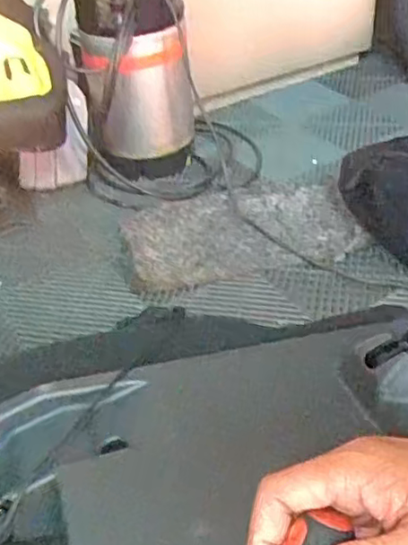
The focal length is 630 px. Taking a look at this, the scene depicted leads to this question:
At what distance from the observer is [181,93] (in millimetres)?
1266

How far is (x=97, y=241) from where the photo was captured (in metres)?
1.153

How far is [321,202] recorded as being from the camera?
1.189 metres

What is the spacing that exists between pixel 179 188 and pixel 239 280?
0.308 metres

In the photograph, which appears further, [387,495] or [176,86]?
[176,86]

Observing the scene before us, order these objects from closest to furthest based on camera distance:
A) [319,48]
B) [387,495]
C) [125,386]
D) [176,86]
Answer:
[387,495]
[125,386]
[176,86]
[319,48]

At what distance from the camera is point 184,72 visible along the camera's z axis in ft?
4.042

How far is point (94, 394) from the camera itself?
47.8cm

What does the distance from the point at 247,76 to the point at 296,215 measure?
132.1cm

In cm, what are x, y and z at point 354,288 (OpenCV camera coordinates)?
(24.4, 2.6, 102.1)

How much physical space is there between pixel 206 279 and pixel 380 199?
0.347m

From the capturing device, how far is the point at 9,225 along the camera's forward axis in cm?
114.8

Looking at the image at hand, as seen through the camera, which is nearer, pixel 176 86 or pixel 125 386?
pixel 125 386

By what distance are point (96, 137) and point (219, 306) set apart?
18.77 inches

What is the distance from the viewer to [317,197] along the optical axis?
1.205 meters

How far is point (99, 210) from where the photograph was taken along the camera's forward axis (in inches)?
48.39

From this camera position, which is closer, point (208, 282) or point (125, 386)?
point (125, 386)

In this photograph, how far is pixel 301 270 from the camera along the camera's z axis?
3.461 feet

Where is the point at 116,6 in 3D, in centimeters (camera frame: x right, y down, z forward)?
(-15.8, -47.8, 113.9)

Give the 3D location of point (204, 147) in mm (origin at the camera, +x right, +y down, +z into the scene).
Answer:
(0, -277, 1406)

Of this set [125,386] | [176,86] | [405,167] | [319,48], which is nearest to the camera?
[125,386]

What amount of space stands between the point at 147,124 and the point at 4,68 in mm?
366

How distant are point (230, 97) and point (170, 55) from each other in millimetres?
352
